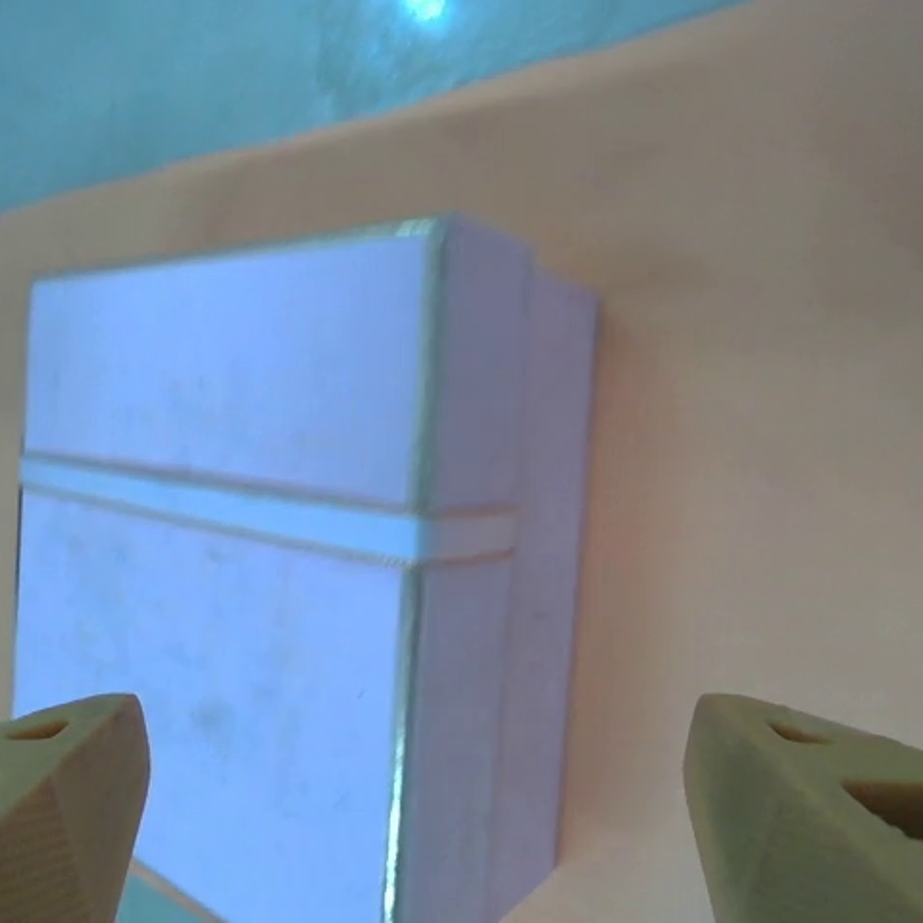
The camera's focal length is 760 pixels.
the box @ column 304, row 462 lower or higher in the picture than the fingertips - Higher.
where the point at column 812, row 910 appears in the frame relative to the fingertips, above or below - Below.
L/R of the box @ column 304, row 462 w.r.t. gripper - Left.
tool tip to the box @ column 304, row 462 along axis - 0.065 metres.
